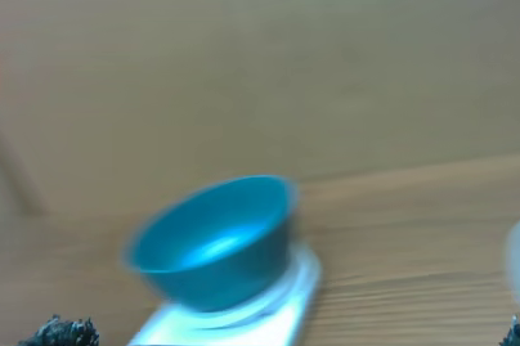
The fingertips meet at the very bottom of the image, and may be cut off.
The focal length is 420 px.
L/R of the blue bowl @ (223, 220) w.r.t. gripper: left
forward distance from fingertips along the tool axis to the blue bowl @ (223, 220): 35.0 centimeters
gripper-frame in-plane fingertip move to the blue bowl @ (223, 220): left 9.2 centimeters, down 15.9 centimeters
